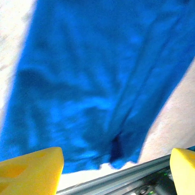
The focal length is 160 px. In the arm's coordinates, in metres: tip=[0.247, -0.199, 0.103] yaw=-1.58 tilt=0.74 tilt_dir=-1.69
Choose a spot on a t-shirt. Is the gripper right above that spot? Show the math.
T-shirt: pixel (105, 81)
Spot straight below the gripper: (55, 98)
Gap right in the image: about 0.059 m
Gap up in the image: about 0.000 m
Image right, in the arm's axes = (cos(yaw), sin(yaw)) = (cos(-1.58), sin(-1.58)) = (-0.009, -1.000)
Image up, in the arm's axes = (-sin(yaw), cos(yaw)) = (1.000, -0.009)
Move = gap right * image right + gap up * image up = 0.059 * (-0.009, -1.000) + 0.000 * (1.000, -0.009) = (-0.001, -0.059) m
New position = tip + move = (0.247, -0.199) + (-0.001, -0.059) = (0.246, -0.258) m
Length of the move = sqrt((-0.001)^2 + (-0.059)^2) = 0.059 m
Lined up (within 0.02 m)? 0.059 >= 0.02, so no
